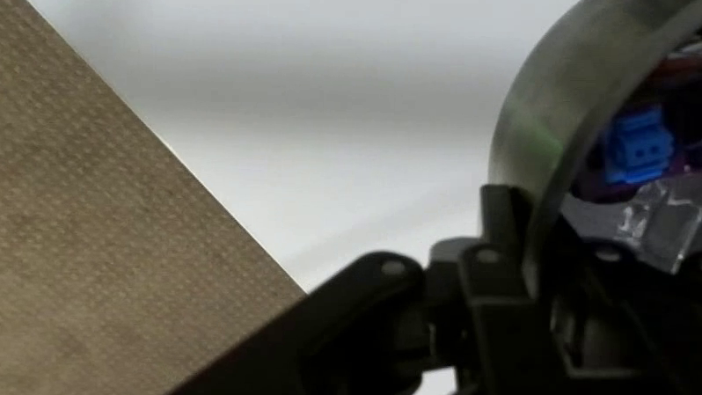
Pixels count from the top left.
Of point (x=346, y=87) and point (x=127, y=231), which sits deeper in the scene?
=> point (x=127, y=231)
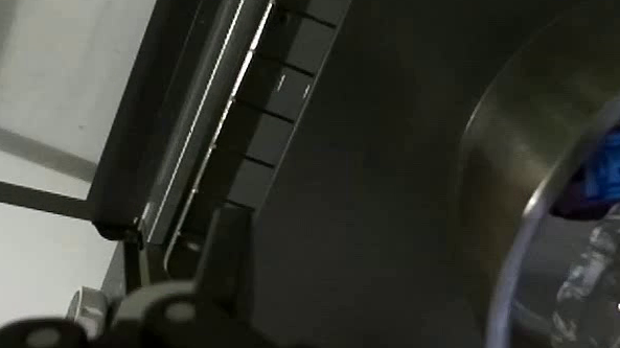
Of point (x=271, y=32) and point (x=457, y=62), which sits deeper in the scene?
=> point (x=271, y=32)
